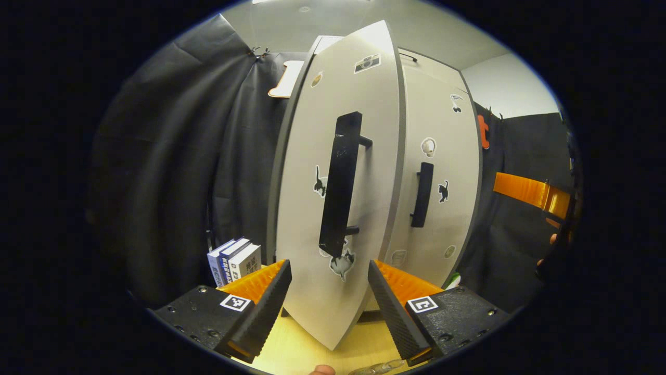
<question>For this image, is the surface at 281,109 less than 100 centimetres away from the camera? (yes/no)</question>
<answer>Yes.</answer>
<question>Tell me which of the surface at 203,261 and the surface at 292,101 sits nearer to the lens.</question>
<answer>The surface at 292,101 is closest.</answer>
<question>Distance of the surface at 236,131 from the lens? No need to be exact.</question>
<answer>I'd say 64 centimetres.</answer>
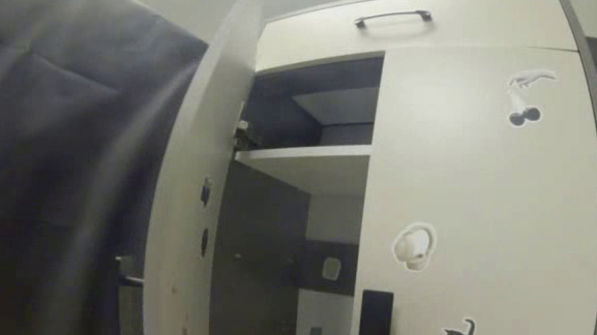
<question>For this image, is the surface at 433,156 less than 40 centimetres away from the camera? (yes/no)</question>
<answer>Yes.</answer>
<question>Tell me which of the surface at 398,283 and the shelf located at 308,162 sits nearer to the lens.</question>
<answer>The surface at 398,283 is closest.</answer>
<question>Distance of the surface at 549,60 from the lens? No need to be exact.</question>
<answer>I'd say 27 centimetres.</answer>
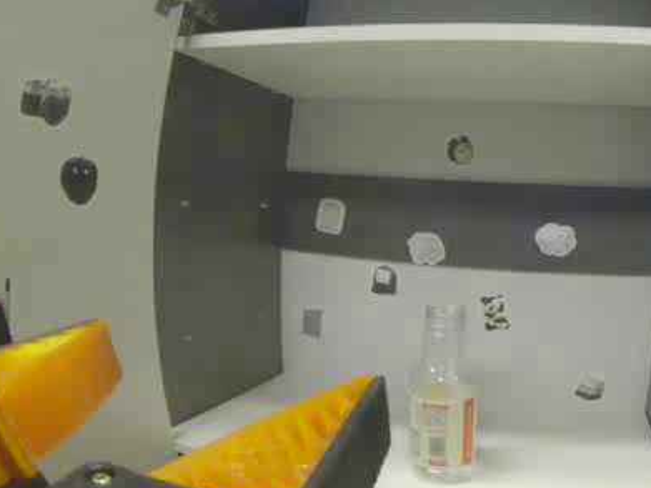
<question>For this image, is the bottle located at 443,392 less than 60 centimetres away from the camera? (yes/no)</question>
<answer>Yes.</answer>
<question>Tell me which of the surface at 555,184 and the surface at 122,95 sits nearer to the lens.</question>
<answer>The surface at 122,95 is closest.</answer>
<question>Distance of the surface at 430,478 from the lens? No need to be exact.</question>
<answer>I'd say 41 centimetres.</answer>
